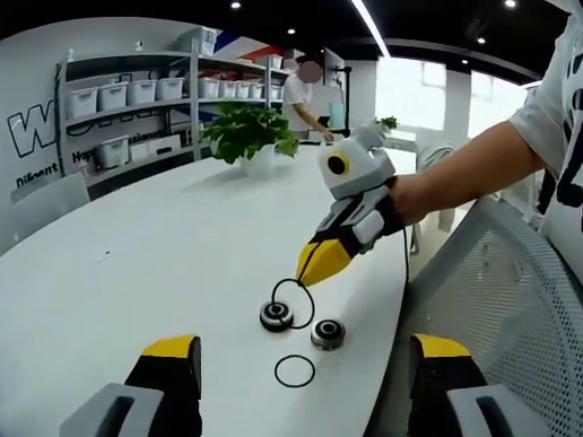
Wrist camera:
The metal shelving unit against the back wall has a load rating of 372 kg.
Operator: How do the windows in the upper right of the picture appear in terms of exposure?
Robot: The windows appear overexposed and bright white.
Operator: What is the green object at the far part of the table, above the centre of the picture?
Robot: A potted leafy plant
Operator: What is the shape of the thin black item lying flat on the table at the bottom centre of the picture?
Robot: Circular
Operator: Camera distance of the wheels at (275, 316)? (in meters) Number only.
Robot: 0.28
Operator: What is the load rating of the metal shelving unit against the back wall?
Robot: 372 kg
